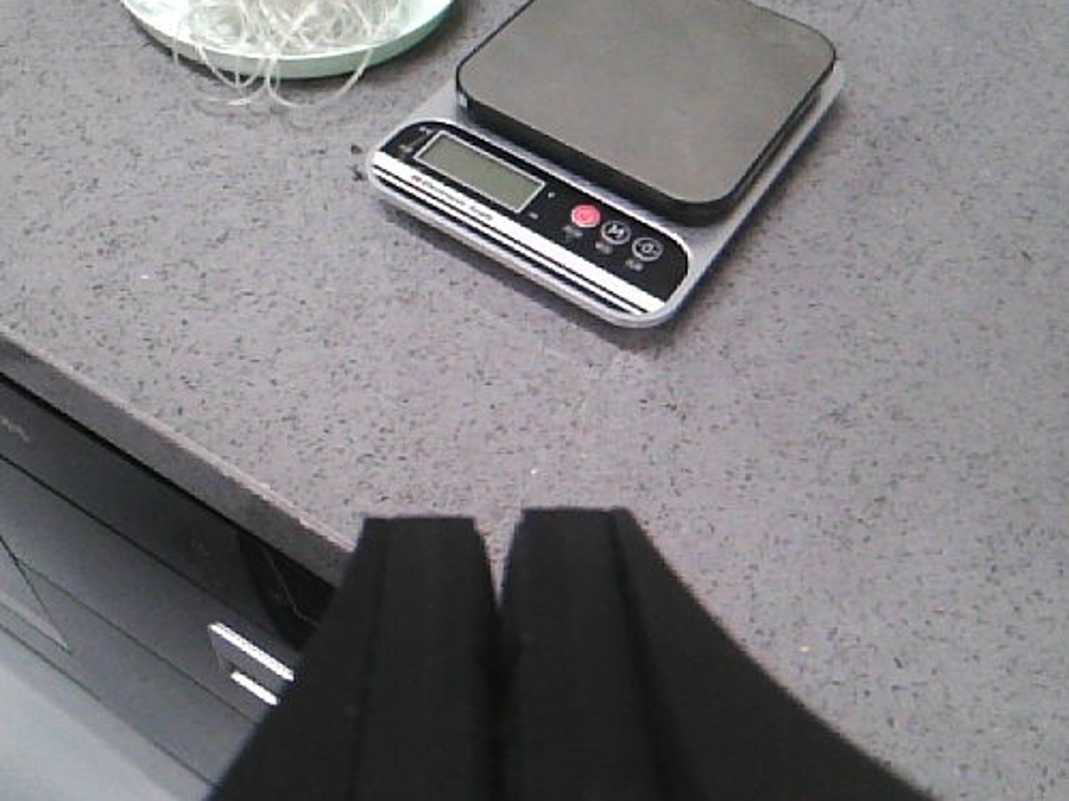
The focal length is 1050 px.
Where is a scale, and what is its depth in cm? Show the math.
Location: (600, 146)
Edges: (494, 35), (745, 221)
Size in the image = sqrt((745 - 494)^2 + (221 - 35)^2) = 312 px
Actual size: about 14.2 cm
Depth = focal length * actual size / size in the image = 1050 * 14.2 / 312 = 47.8 cm
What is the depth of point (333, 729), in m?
0.078
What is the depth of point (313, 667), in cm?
8.6
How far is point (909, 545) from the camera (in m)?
0.370
